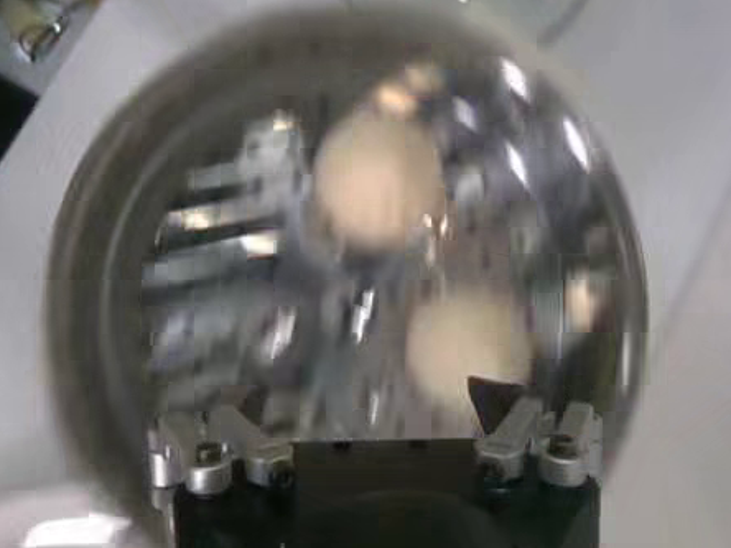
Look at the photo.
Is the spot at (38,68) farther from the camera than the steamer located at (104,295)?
yes
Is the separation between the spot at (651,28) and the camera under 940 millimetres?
yes
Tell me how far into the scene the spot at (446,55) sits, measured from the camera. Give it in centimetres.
~29.2 centimetres
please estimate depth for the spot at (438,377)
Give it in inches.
~12.5 inches
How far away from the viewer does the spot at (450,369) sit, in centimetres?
~31.6 centimetres
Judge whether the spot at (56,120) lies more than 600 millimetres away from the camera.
no
